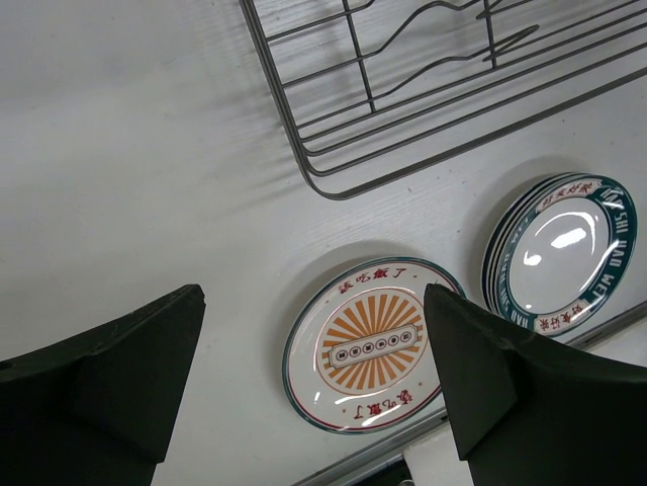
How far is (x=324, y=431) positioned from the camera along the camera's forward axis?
1.398 feet

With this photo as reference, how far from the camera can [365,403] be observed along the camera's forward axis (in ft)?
1.39

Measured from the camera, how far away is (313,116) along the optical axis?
12.08 inches

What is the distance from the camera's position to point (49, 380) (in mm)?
68

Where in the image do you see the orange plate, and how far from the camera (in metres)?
(369, 345), 0.401 metres

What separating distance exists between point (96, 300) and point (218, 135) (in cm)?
15.9

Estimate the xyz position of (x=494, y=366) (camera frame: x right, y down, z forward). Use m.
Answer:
(0.037, 0.025, 0.085)

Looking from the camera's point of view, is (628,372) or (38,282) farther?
(38,282)

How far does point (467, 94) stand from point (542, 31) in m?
0.09

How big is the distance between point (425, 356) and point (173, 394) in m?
0.35

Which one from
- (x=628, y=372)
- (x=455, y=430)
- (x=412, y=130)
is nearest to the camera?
(x=628, y=372)

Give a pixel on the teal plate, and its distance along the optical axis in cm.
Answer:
(561, 254), 42.6 cm

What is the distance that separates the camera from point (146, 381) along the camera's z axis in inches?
4.03

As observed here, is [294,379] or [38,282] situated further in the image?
[294,379]

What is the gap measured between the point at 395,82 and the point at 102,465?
1.024 ft

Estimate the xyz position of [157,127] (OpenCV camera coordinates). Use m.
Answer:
(-0.119, -0.085, 0.276)

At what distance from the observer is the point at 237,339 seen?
355mm

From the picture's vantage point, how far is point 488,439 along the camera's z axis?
0.09 m

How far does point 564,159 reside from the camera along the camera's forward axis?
398 mm
